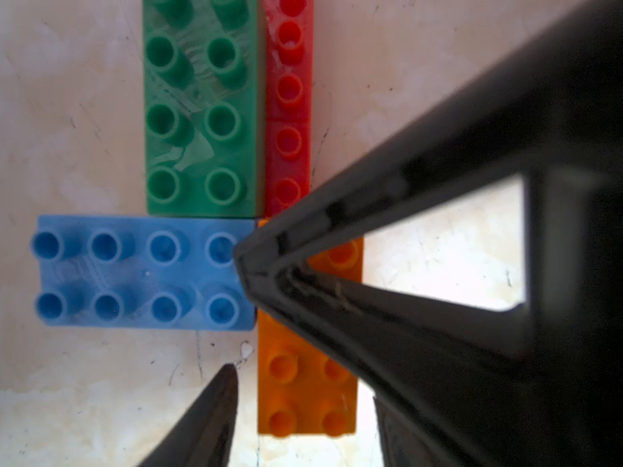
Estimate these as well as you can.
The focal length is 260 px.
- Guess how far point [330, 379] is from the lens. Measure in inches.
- About 3.1 in from the camera.
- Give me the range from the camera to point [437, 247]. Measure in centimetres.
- Roughly 11.6 cm from the viewpoint.
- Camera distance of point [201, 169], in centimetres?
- I'd estimate 7.4 cm.
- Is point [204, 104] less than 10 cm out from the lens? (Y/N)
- Y.
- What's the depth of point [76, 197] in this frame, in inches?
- Estimated at 4.3 in.
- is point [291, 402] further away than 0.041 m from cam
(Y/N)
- Y.
